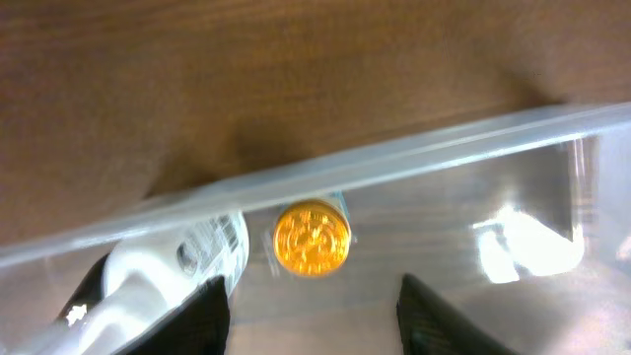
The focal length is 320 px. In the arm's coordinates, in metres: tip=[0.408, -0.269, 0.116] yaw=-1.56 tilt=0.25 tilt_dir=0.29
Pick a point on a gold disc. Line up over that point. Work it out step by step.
Gold disc: pixel (312, 231)
Going straight down, the gripper lands at: (323, 215)
Gap right in the image ≈ -0.005 m
Gap up in the image ≈ -0.008 m
Image right, in the arm's axes = (cos(yaw), sin(yaw)) = (cos(-1.56), sin(-1.56)) = (0.011, -1.000)
Image up, in the arm's axes = (-sin(yaw), cos(yaw)) = (1.000, 0.011)
Move = gap right × image right + gap up × image up = -0.005 × (0.011, -1.000) + (-0.008) × (1.000, 0.011) = (-0.008, 0.005) m
New position = tip + move = (0.408, -0.269) + (-0.008, 0.005) = (0.400, -0.264) m
Length of the move = √((-0.008)² + 0.005²) = 0.009 m
Lined up already (within 0.02 m)? 0.009 < 0.02, so yes
